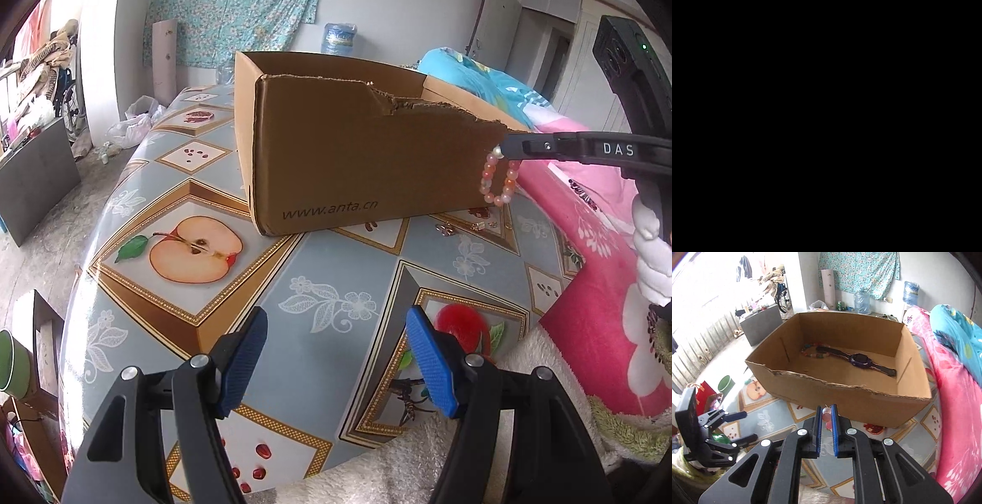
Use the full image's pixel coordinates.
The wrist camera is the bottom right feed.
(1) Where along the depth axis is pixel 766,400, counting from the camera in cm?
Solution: 26.1
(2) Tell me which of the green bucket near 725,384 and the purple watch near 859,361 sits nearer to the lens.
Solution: purple watch
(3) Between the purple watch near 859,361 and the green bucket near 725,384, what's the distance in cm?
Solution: 95.7
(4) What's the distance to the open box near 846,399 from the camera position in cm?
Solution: 15.4
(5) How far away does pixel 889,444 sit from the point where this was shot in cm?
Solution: 6.1
